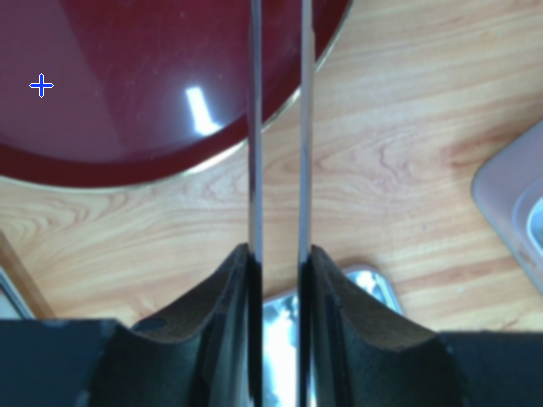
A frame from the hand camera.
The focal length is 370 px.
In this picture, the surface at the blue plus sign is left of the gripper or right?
left
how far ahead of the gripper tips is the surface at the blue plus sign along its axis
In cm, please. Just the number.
10.4
